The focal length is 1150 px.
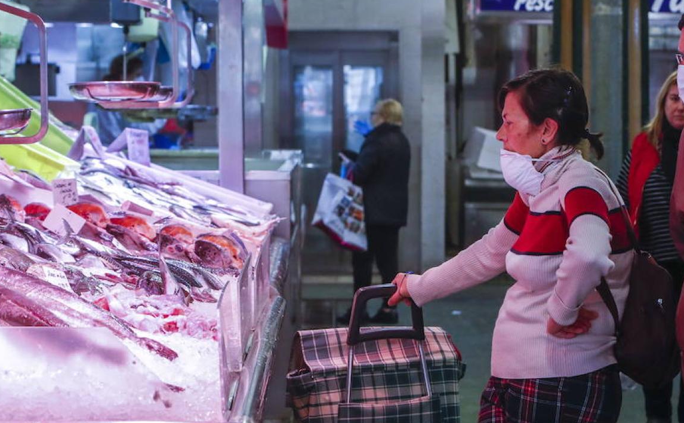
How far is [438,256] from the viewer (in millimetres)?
12540

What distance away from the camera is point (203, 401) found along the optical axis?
6.74 feet

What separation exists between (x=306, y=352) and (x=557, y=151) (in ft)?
2.96

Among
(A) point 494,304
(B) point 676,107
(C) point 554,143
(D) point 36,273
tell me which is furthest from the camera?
(A) point 494,304

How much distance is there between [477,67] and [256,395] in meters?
12.2

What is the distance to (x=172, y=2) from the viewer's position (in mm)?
9033

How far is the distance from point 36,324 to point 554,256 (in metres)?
1.50

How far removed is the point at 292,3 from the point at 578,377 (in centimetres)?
1011

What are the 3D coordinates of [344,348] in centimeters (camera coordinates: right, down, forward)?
(1, 38, 324)

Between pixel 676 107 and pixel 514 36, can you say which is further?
pixel 514 36

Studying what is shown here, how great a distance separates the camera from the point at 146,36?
32.4 feet

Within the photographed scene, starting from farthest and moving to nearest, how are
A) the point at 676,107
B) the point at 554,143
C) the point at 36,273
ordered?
the point at 676,107
the point at 554,143
the point at 36,273

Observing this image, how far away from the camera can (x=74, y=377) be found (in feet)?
6.57

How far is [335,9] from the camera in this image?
1274 centimetres

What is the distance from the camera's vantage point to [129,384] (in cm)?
201

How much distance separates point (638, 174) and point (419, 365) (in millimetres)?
2166

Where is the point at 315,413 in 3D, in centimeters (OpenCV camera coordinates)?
(-7, 55, 316)

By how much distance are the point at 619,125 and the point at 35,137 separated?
6291 mm

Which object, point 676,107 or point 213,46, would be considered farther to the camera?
point 213,46

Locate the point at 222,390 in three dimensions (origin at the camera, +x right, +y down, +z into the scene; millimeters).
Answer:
(-214, 320, 2067)

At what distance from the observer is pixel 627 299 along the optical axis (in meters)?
3.19

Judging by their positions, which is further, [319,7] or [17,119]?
[319,7]

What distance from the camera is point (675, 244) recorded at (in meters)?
3.15
